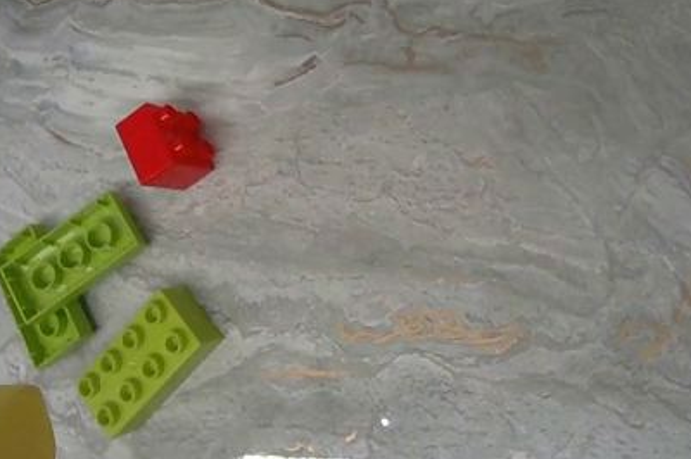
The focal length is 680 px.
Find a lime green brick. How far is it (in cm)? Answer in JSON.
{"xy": [170, 337], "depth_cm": 28.6}
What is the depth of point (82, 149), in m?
0.340
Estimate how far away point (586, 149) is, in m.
0.255
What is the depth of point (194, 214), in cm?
31.2
